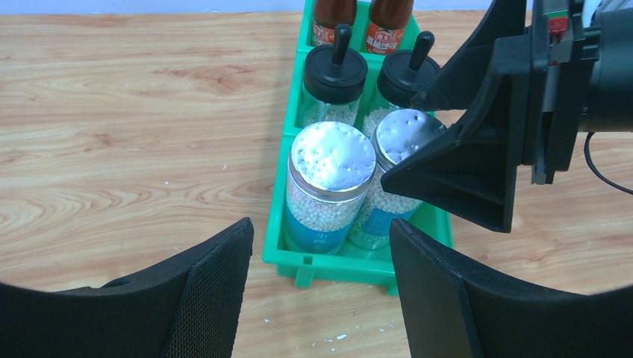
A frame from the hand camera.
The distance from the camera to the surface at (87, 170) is 35.0 centimeters.
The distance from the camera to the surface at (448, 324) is 8.5 centimeters.
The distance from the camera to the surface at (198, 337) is 8.1 centimeters.
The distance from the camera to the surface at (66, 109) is 38.8 centimeters.
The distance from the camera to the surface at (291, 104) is 32.3 centimeters.
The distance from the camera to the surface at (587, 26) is 12.8 centimeters.
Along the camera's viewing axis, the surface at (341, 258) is 24.9 centimeters out.
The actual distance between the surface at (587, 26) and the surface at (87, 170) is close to 43.0 centimeters.
